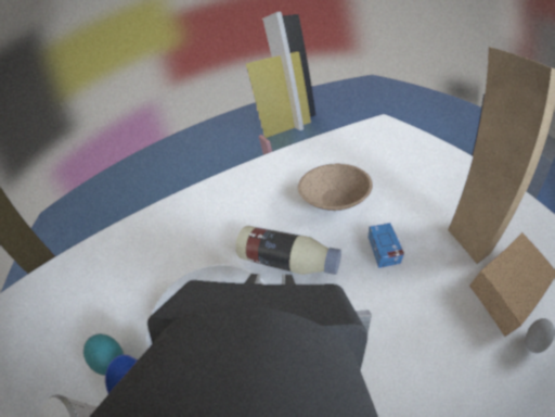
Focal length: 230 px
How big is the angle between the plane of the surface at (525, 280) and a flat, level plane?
about 0°
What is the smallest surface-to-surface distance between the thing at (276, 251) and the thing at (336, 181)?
about 5 cm
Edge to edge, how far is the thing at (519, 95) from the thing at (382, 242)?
about 9 cm
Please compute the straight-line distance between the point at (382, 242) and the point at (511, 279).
about 17 cm
